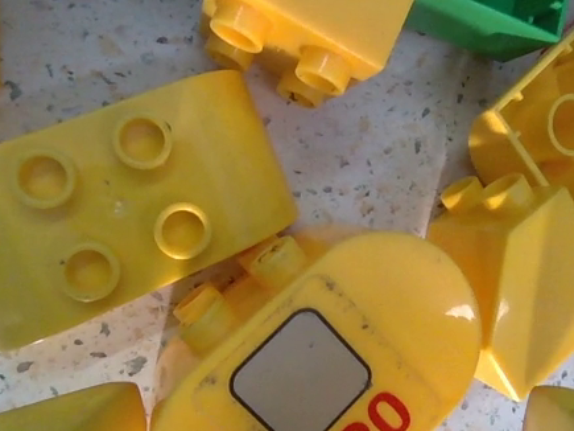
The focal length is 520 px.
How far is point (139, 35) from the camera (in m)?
0.103
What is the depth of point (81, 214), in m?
0.083
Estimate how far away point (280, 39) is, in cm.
8.7
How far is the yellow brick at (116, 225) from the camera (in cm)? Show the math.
True span ≈ 3.1 cm
Endpoints: (70, 120), (147, 293)
Span in pixels = √((147 - 70)² + (293 - 120)²) = 189 px
Depth = focal length × true span / span in pixels = 520 × 3.1 / 189 = 8.5 cm
